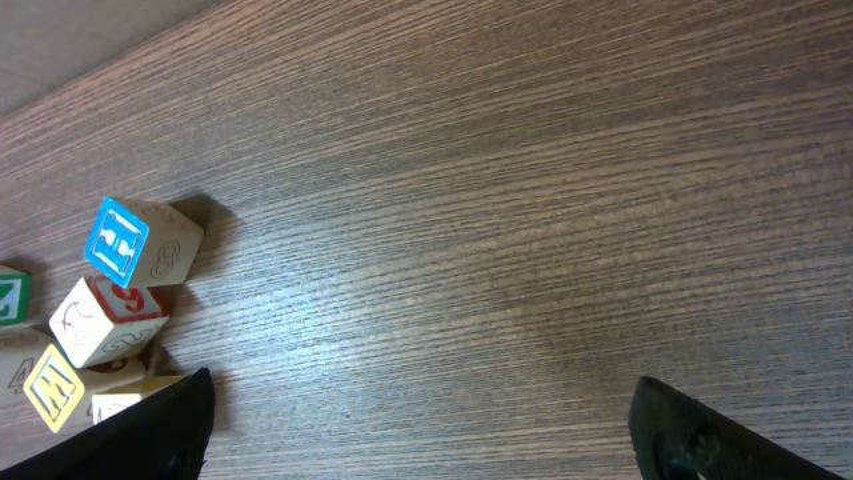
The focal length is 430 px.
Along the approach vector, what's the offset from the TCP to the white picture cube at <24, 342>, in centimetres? approximately 10.7 centimetres
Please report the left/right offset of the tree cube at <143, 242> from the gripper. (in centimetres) 11.6 centimetres to the left
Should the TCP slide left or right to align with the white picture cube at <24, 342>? left
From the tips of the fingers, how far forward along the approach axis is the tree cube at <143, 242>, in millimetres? approximately 88 millimetres
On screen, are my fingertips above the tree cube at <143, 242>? no
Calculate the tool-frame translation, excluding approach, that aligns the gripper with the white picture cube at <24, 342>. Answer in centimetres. 20.8 centimetres to the left, 7.0 centimetres down
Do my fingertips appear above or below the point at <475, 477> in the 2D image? above
